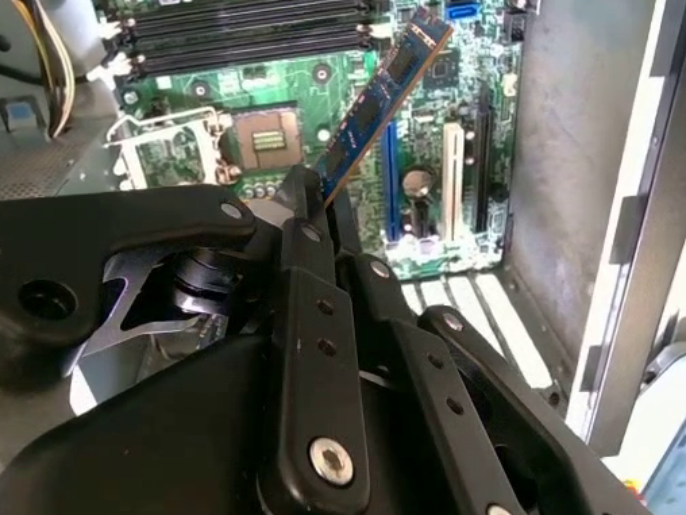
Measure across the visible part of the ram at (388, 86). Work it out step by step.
Real size ≈ 5.2 cm
Opposite edges: (322, 181), (435, 20)
Size in pixels = √((435 − 322)² + (181 − 20)²) = 197 px
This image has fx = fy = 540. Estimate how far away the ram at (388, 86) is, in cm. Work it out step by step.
Depth = focal length × real size ÷ size in pixels = 540 × 5.2 ÷ 197 = 14.3 cm
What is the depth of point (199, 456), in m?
0.063
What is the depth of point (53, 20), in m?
0.316
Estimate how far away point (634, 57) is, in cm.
21.8
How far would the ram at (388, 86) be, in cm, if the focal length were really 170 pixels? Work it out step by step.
Depth = focal length × real size ÷ size in pixels = 170 × 5.2 ÷ 197 = 4.5 cm
